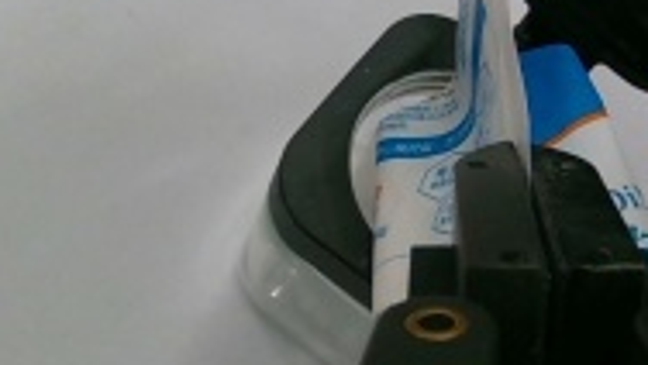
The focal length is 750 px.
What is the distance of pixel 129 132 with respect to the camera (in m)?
0.250

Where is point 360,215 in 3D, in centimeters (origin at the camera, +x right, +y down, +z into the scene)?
(0.9, 0.7, 16.5)

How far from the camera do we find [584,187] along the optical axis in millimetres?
96

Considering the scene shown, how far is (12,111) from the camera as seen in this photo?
24.4 centimetres

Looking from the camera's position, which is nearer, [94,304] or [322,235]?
[322,235]

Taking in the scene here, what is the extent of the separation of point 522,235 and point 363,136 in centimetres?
9.1

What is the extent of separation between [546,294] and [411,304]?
0.015 meters

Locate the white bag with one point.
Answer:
(498, 70)

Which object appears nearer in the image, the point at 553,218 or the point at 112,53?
the point at 553,218

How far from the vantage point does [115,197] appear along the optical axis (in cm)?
24.0

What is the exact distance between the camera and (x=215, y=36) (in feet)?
0.889

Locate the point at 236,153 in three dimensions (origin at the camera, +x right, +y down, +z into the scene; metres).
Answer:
(-0.028, -0.010, 0.254)

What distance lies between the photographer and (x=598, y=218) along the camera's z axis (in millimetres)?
88

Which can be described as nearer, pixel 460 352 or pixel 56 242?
pixel 460 352

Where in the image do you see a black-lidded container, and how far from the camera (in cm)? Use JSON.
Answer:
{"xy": [318, 187], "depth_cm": 16.5}

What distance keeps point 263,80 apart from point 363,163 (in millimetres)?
107

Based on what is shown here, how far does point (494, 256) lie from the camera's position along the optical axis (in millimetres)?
81

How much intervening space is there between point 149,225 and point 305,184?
89 mm

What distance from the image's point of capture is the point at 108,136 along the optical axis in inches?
9.75
